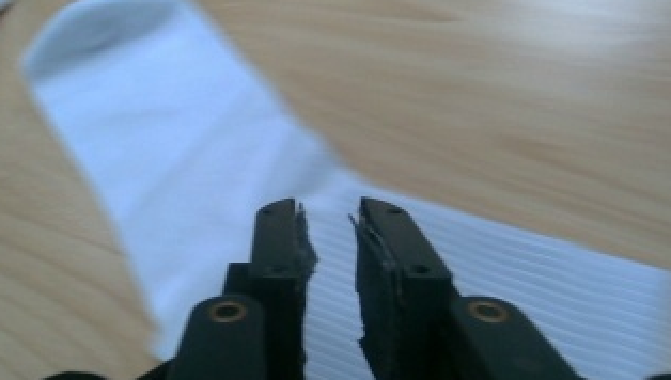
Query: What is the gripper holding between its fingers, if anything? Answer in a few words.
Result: Nothing that can be seen.
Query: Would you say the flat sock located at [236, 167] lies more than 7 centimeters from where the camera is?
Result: Yes
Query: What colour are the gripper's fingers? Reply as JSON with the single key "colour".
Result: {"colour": "black"}
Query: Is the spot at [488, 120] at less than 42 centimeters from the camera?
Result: Yes
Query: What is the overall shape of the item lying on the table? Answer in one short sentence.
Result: It is bent at an angle, roughly like an L.
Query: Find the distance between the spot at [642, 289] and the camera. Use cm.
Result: ~15.2 centimeters
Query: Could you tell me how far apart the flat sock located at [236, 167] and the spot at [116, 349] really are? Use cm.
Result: ~7.9 centimeters
